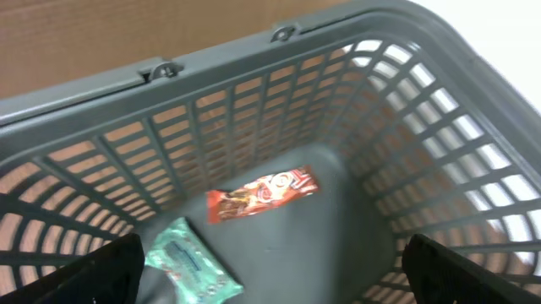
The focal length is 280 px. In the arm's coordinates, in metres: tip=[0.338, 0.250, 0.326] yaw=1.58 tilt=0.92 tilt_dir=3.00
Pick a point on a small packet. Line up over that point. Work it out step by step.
Small packet: at (279, 188)
Spot straight below the gripper: (228, 274)
Gap right in the image ≈ 0.067 m
Gap up in the image ≈ 0.119 m
Image right, in the arm's axes = (cos(yaw), sin(yaw)) = (cos(1.58), sin(1.58)) = (-0.009, 1.000)
Image up, in the arm's axes = (-sin(yaw), cos(yaw)) = (-1.000, -0.009)
Move = gap right · image right + gap up · image up = 0.067 · (-0.009, 1.000) + 0.119 · (-1.000, -0.009) = (-0.120, 0.066) m
Target = tip + move = (0.338, 0.250) + (-0.120, 0.066) = (0.218, 0.316) m
Length of the move = √((-0.120)² + 0.066²) = 0.137 m
Lined up already (within 0.02 m)? 0.137 ≥ 0.02, so no
